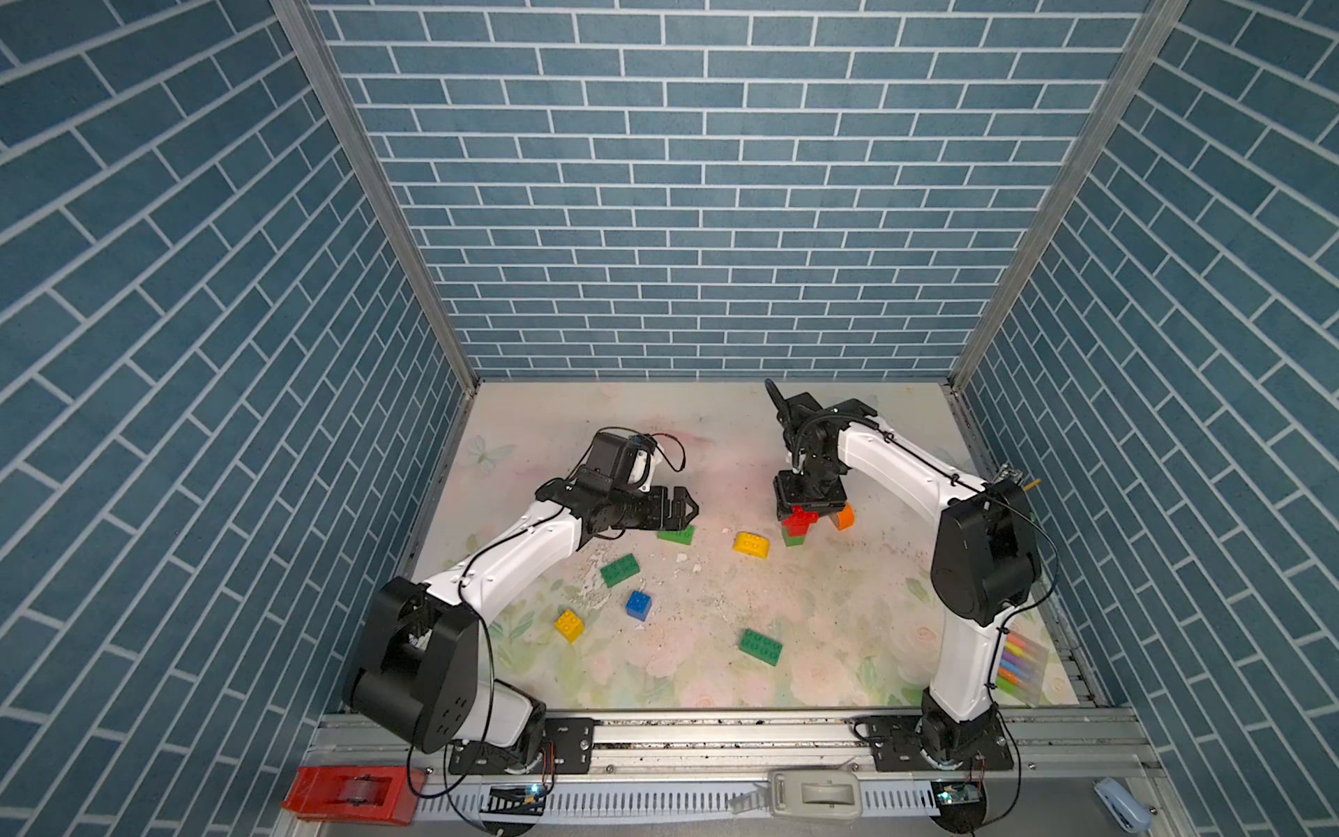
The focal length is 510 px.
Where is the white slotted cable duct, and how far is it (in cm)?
(649, 798), 71.6 cm
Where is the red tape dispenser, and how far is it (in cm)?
(365, 795), 66.1 cm
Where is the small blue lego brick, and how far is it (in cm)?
(639, 605), 85.6 cm
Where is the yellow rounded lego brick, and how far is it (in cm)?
(746, 542), 95.0 cm
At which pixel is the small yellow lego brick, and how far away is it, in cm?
(572, 627), 83.3 cm
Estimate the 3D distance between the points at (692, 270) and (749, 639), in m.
0.703
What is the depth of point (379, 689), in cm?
44.0
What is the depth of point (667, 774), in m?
0.735
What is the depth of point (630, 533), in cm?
74.9
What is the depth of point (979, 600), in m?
0.513
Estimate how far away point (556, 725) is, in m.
0.767
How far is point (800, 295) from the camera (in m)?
1.089
